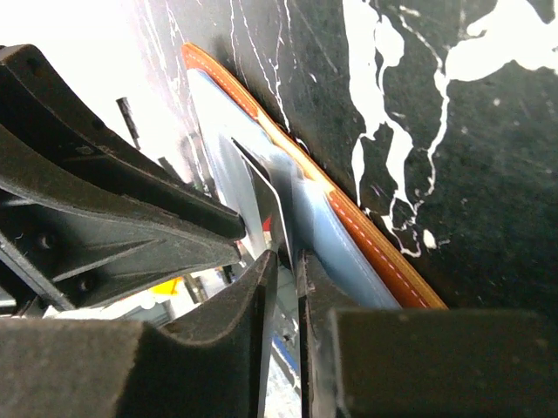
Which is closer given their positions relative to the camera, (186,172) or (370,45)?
(370,45)

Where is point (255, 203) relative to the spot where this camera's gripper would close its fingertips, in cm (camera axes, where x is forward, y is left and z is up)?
(0.8, 1.2, 2.1)

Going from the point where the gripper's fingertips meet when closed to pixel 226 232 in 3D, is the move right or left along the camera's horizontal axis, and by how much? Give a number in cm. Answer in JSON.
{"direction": "left", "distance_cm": 2.8}

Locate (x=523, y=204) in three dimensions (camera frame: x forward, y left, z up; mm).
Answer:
(59, -40, 1)

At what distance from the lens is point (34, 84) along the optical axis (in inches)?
6.06

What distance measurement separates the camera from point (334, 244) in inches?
4.69

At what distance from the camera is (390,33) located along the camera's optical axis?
0.07 m

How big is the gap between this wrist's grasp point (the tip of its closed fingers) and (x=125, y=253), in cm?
7.1

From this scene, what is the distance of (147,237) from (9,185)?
53mm

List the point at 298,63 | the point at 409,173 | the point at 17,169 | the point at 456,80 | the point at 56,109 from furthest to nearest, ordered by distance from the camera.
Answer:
the point at 56,109, the point at 17,169, the point at 298,63, the point at 409,173, the point at 456,80

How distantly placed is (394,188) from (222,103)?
3.17 inches

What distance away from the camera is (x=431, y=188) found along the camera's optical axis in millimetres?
77

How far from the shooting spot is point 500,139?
5.9cm

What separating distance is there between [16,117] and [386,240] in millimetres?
155

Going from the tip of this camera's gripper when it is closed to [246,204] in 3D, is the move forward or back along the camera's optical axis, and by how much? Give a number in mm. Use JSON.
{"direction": "forward", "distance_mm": 19}

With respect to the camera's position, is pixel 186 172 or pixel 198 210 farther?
pixel 186 172

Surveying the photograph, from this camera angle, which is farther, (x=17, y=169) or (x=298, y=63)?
(x=17, y=169)

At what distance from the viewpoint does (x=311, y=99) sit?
0.11 m

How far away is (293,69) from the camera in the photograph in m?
0.11

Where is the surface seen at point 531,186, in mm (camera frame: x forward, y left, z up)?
(57, -40, 4)

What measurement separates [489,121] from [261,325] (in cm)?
7.9

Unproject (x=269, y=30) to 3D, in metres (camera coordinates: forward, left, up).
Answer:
(0.110, 0.003, 0.052)

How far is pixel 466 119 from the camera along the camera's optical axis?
0.06 meters

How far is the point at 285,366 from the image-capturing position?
1.047 feet

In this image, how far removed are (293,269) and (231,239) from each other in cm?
4.5

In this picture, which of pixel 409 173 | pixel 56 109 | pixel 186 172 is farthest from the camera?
pixel 186 172

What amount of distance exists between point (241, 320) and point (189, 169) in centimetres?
27.4
